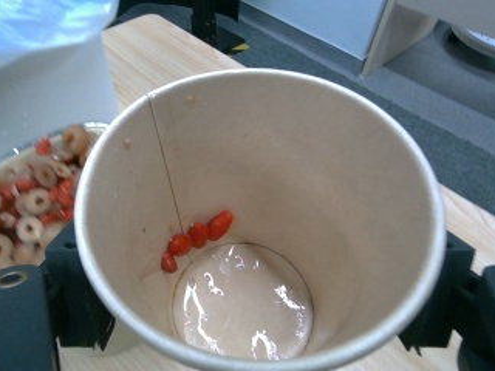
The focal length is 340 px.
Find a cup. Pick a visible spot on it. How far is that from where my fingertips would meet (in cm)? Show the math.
Where the fingertips would meet: at (239, 205), depth ≈ 11.2 cm
Cup: at (317, 178), depth ≈ 11.0 cm
Ahead = object depth - fingertip depth = 11.0 - 11.2 = -0.2 cm
Right of the fingertips ≈ 2.5 cm
Down from the fingertips ≈ -0.9 cm
Total distance = √(ahead² + right² + down²) = √((-0.2)² + 2.5² + (-0.9)²) = 2.7 cm
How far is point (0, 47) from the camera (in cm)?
22.3
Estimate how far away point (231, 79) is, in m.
0.093
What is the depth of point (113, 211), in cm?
8.4
